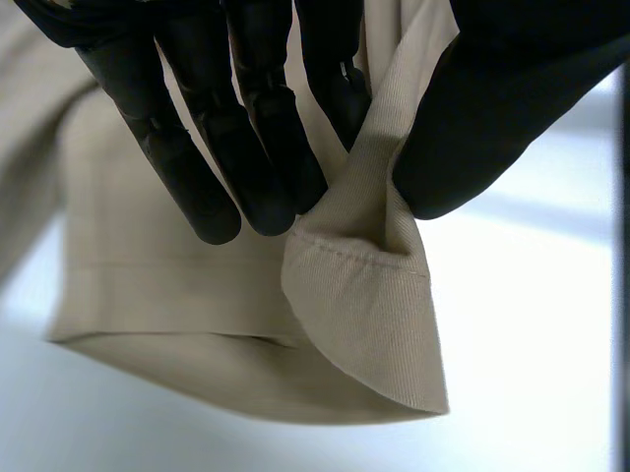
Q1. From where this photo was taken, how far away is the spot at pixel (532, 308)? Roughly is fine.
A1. Maybe 30 centimeters.

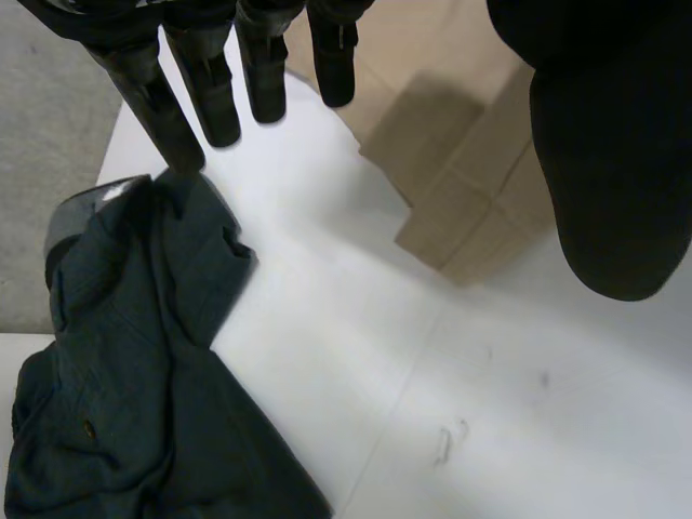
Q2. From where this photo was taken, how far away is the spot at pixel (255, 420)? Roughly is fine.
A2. Maybe 26 centimeters.

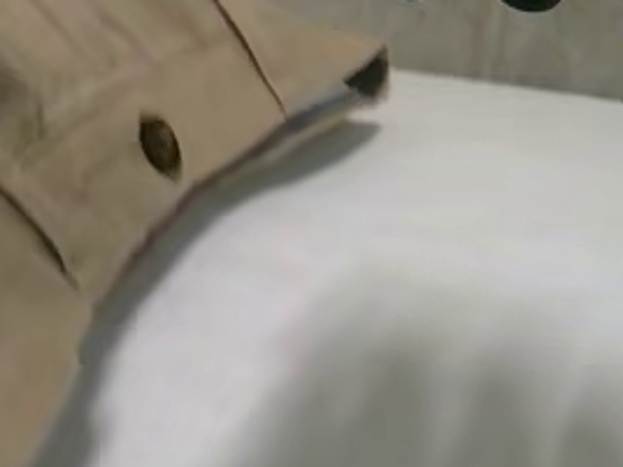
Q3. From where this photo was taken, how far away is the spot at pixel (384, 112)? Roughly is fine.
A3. Maybe 55 centimeters.

